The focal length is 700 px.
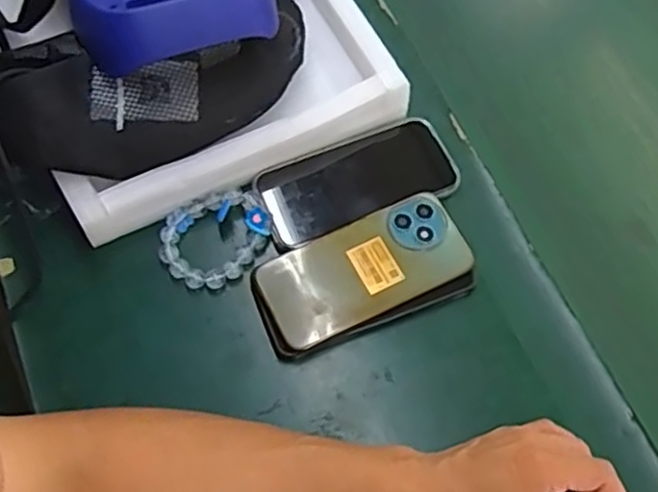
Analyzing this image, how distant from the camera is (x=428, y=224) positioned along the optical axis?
54.8cm

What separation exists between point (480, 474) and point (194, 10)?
36.9 cm

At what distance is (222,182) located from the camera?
1.822ft

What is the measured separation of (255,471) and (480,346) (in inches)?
8.19

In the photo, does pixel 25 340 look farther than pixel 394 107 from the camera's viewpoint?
No

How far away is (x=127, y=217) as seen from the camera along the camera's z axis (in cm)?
53.6

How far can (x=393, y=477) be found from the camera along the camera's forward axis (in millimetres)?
443

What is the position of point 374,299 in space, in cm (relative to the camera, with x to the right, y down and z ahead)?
(3.4, 4.0, 52.3)

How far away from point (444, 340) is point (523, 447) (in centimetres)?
11.7

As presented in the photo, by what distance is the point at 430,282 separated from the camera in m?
0.531

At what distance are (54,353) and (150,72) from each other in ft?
0.731

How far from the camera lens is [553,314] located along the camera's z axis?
1.807 feet

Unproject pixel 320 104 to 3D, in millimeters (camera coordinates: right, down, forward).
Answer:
(-7, -115, 563)

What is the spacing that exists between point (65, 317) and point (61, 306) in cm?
1.0

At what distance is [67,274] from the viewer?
0.543 meters

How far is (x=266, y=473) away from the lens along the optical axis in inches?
16.86

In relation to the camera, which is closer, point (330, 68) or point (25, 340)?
point (25, 340)

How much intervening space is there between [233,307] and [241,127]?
143mm

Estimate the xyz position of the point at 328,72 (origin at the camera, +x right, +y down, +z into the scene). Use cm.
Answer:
(0.0, -14.6, 58.5)

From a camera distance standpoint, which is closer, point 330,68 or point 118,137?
point 118,137

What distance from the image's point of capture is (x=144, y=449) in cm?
41.5
